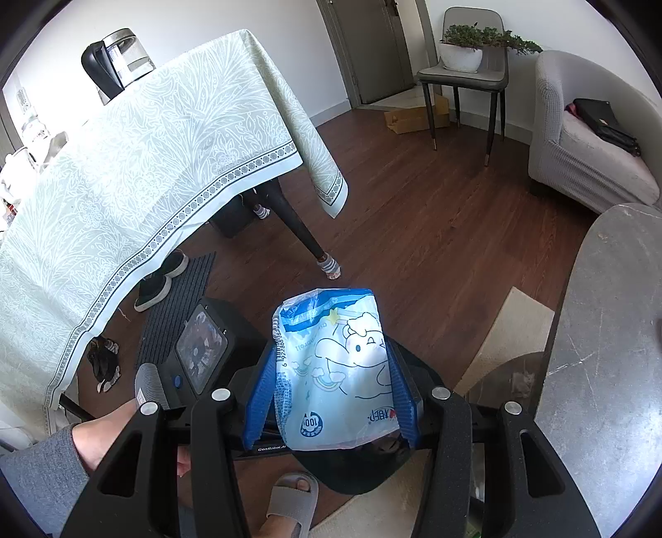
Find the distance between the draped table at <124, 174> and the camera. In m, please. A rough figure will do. 0.26 m
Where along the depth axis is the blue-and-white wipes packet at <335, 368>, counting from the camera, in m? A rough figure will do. 0.11 m
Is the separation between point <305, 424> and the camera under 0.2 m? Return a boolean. true
